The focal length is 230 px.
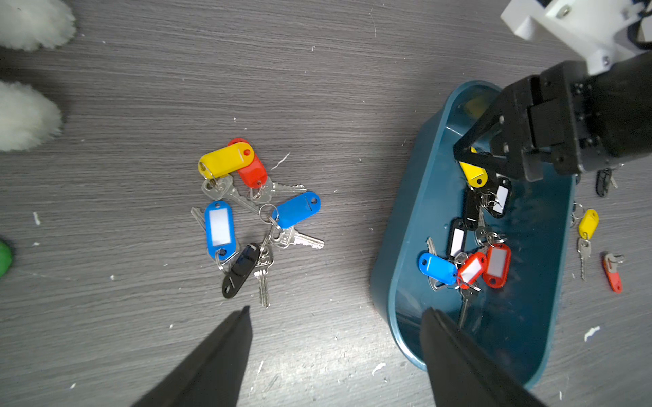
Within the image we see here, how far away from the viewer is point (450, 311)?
249 mm

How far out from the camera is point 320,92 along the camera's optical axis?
246mm

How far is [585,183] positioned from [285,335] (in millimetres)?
457

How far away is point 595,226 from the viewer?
0.32 m

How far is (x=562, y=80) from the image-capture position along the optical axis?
136 millimetres

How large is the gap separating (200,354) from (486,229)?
30.4cm

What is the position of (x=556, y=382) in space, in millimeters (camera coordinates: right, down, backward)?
(274, 212, -276)

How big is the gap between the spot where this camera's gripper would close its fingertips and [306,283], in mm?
127

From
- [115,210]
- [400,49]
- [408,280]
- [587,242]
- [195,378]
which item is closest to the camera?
[195,378]

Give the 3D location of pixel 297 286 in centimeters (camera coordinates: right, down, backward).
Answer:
(-3.1, 7.9, -21.5)

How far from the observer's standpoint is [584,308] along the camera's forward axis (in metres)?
0.30

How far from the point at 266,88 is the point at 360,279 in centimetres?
20.6

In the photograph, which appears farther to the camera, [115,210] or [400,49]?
[400,49]

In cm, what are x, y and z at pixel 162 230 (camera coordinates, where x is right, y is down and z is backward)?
(-14.3, 2.7, -19.3)

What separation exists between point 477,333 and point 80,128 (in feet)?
1.37

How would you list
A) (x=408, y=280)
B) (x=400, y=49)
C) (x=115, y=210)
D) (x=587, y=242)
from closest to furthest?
1. (x=115, y=210)
2. (x=408, y=280)
3. (x=400, y=49)
4. (x=587, y=242)

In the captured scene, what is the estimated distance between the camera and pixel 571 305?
298mm

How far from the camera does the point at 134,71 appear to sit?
20.3 cm

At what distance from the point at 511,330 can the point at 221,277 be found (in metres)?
0.28

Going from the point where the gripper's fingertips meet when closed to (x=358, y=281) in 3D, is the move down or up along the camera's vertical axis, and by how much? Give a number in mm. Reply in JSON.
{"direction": "down", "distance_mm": 30}

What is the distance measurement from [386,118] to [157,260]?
0.26 m

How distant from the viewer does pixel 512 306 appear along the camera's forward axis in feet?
0.76

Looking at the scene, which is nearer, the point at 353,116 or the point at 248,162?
the point at 248,162

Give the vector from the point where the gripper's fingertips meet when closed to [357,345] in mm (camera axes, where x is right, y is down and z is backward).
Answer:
(26, 85, -127)

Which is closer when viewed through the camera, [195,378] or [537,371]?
[195,378]

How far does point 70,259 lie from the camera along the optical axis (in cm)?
17.5

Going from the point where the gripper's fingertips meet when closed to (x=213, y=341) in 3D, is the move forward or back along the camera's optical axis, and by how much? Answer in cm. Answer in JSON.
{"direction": "back", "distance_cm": 2.2}
